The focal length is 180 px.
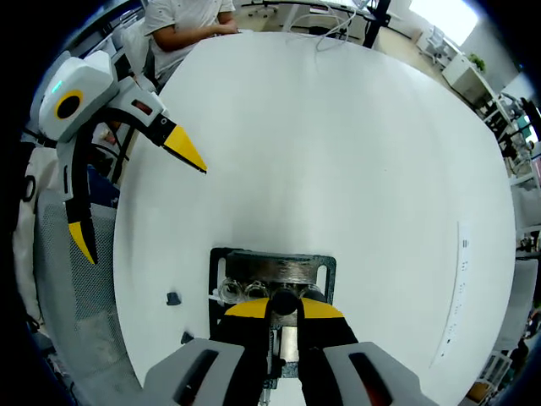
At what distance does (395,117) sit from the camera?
0.231 meters

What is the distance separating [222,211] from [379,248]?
0.193m

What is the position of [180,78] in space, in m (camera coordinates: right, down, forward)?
(-0.201, -0.277, 0.241)

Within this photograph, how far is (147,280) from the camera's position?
18.2cm

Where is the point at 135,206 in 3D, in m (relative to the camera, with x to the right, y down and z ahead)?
(-0.208, -0.011, 0.198)

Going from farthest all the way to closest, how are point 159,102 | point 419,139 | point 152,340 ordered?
point 419,139, point 152,340, point 159,102

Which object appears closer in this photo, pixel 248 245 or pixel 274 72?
pixel 248 245

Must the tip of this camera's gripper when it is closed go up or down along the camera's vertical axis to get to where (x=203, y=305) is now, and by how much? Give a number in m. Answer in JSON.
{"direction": "down", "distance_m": 0.047}

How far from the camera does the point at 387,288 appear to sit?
18.6 cm

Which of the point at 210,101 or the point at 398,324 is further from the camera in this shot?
the point at 210,101

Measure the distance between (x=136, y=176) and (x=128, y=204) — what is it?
44mm

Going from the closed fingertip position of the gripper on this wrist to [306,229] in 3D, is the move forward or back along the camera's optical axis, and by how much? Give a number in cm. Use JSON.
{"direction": "forward", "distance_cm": 7.2}

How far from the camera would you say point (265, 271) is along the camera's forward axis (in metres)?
0.146

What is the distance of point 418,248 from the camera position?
19.4 cm

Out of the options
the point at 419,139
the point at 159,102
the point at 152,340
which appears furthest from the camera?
the point at 419,139

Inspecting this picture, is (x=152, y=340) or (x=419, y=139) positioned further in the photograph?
(x=419, y=139)

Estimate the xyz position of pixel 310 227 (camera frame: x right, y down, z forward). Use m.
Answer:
(0.035, 0.014, 0.198)

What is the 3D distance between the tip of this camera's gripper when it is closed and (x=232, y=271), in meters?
0.050

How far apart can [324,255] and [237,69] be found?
33.9cm

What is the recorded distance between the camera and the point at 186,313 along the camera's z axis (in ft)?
0.582

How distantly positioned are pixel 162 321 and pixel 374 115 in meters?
0.442

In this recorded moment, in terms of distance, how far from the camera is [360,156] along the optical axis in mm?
214

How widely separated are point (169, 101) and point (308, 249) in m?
0.338

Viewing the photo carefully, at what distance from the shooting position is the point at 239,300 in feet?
0.452

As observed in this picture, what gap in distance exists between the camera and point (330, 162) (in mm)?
211

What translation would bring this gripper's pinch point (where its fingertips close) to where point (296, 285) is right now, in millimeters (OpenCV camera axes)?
(10, -2, 18)

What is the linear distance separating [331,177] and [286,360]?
0.219m
